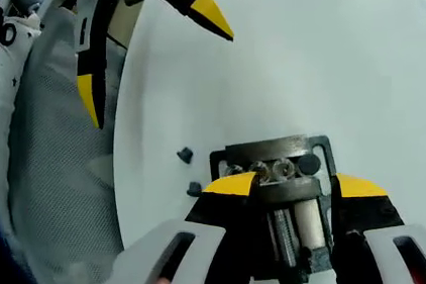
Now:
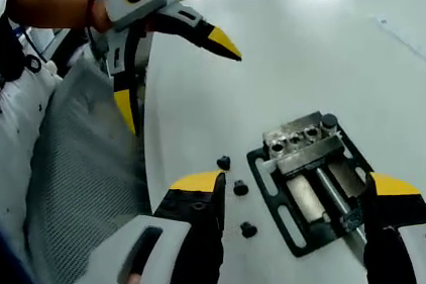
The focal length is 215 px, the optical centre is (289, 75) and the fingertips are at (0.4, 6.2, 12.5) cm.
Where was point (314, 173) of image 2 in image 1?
[273, 213]
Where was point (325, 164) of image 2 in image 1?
[289, 206]
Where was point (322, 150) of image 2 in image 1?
[290, 193]
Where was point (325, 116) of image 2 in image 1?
[305, 158]
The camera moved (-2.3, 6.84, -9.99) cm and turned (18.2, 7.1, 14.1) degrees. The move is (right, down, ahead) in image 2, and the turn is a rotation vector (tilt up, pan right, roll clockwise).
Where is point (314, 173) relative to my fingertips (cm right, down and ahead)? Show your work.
Same point in image 1: (273, 213)
Lens distortion: too large to triangulate
Estimated depth ~ 22.1 cm
Right of the camera ~ 2.7 cm
Down from the camera ~ 10.9 cm
From the fingertips = (right, down, depth) - fingertips = (2.7, 10.9, 22.1) - (0.4, 6.2, 12.5) = (2.3, 4.7, 9.6) cm
If I closed now, would that point be between the fingertips? no
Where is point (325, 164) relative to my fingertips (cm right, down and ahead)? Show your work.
Same point in image 1: (289, 206)
Lens distortion: too large to triangulate
Estimated depth ~ 22.9 cm
Right of the camera ~ 4.1 cm
Down from the camera ~ 10.2 cm
From the fingertips = (right, down, depth) - fingertips = (4.1, 10.2, 22.9) - (0.4, 6.2, 12.5) = (3.7, 4.0, 10.4) cm
If I closed now, would that point be between the fingertips? no
